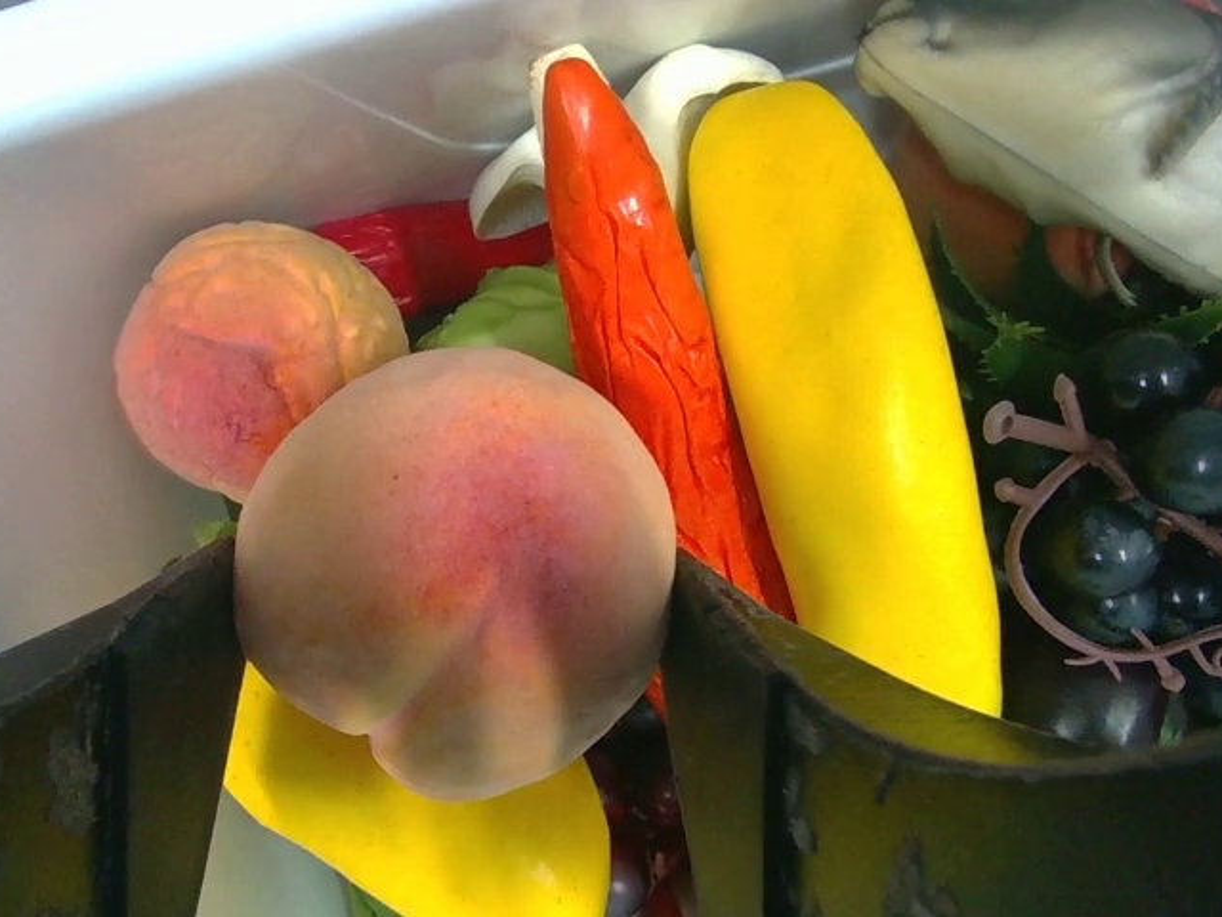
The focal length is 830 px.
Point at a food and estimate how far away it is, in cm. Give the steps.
Location: (264, 319)
Opposite edges: (138, 437), (342, 252)
Size in pixels = √((342 - 138)² + (437 - 252)²) = 275 px
True size ≈ 5.4 cm
Distance = focal length · true size / size in pixels = 830 · 5.4 / 275 = 16.3 cm
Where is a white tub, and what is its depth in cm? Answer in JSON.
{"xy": [73, 128], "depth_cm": 11.7}
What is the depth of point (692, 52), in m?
0.167
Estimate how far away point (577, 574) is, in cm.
11.2
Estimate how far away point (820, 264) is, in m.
0.140
